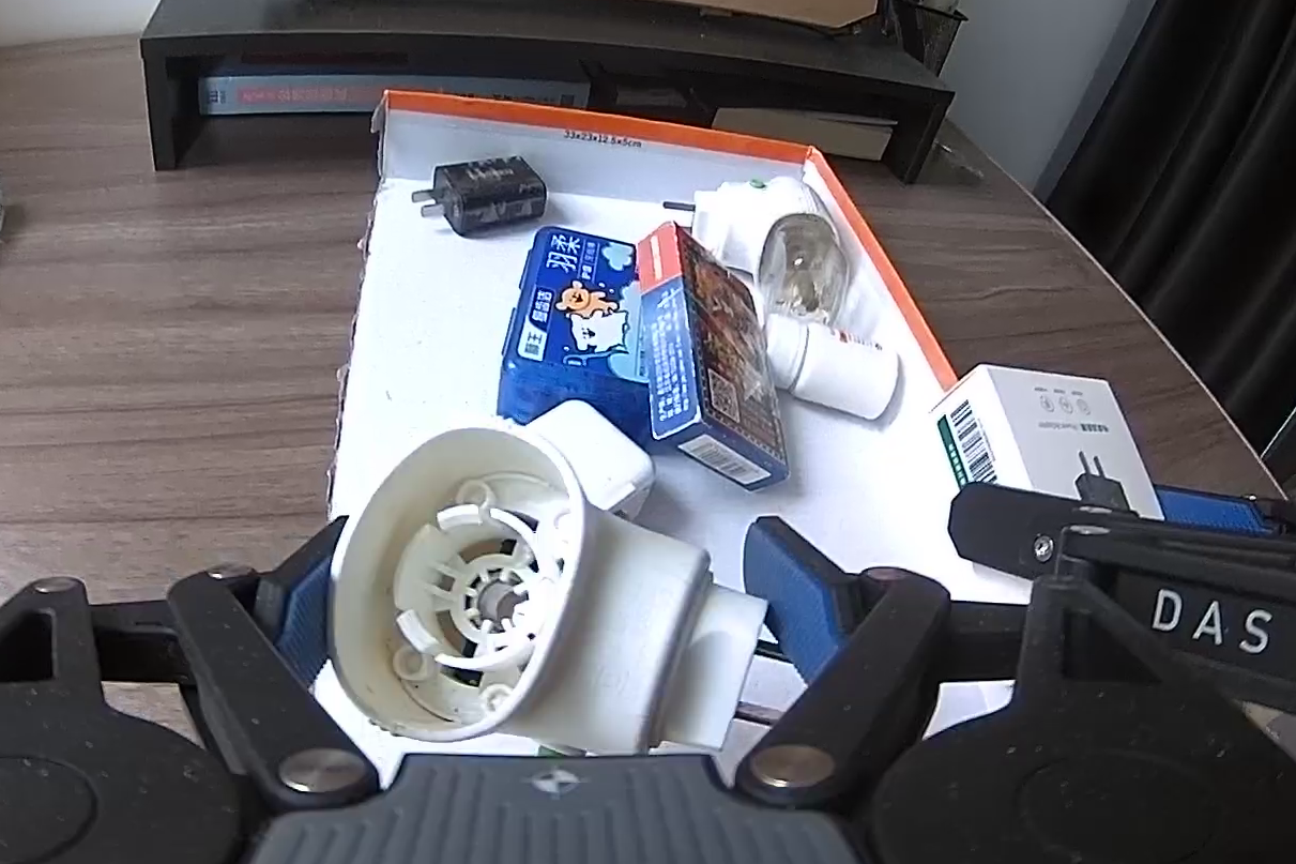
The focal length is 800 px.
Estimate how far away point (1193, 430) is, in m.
0.381
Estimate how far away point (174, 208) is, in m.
0.358
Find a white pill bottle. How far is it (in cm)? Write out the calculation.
Position in the image: (833, 368)
Edges: (812, 404), (838, 335)
Size in the image = √((838 - 812)² + (404 - 335)²) = 74 px
Real size ≈ 3.0 cm
Depth = focal length × real size / size in the image = 800 × 3.0 / 74 = 32.4 cm
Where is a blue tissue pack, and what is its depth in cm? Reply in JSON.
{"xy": [565, 336], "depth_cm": 28.6}
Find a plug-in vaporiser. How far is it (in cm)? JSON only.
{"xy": [768, 240], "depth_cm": 34.9}
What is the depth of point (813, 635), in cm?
10.7
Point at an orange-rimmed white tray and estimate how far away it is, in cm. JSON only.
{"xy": [437, 315], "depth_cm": 33.1}
